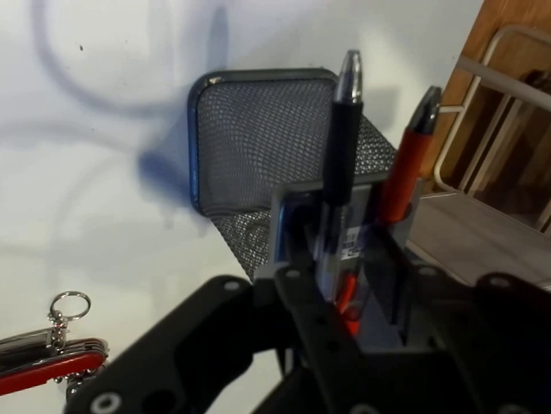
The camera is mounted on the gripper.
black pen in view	Yes.
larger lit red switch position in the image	No larger lit red switch in this image.
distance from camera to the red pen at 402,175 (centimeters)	16.0
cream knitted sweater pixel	Cream knitted sweater not found.
